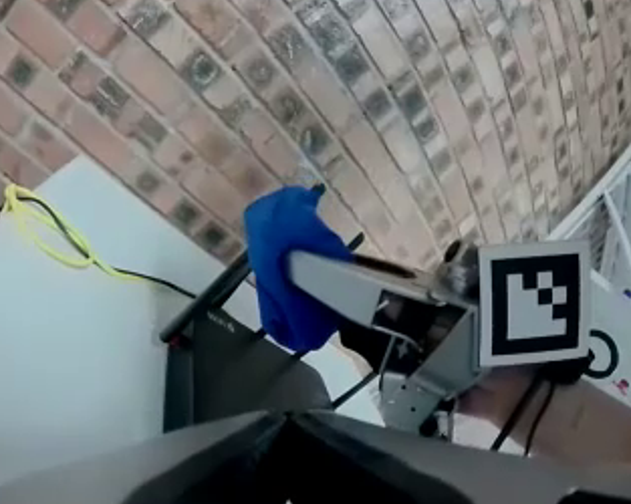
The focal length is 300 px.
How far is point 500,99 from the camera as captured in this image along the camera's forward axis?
57.6cm

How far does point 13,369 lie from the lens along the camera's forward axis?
0.14 metres

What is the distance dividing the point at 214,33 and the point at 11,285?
0.40 m

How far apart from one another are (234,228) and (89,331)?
1.122ft

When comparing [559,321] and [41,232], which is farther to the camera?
[41,232]

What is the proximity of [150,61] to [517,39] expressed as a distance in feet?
2.32

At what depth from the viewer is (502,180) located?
0.70 m

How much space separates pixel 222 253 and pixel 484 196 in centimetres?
62.9

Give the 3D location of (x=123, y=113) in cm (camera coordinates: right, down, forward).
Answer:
(-28.0, -20.8, 37.6)

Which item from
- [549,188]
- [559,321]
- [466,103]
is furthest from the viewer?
[549,188]

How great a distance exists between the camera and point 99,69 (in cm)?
33.1

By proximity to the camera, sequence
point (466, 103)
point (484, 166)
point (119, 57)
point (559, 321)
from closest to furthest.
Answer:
point (559, 321) → point (119, 57) → point (466, 103) → point (484, 166)

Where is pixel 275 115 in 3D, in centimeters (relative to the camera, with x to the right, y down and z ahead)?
(-6.2, -21.8, 45.7)

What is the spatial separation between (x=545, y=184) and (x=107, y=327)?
1040 mm

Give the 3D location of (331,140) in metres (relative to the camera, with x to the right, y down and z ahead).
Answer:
(0.030, -0.194, 0.510)

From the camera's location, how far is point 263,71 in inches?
16.35

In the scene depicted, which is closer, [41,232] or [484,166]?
[41,232]

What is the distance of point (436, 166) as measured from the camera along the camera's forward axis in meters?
0.61

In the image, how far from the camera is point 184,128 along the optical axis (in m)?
0.42

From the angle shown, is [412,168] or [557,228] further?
[557,228]

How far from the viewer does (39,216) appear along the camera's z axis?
23.3cm

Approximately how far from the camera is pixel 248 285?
596mm

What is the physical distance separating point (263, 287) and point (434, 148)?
20.65 inches
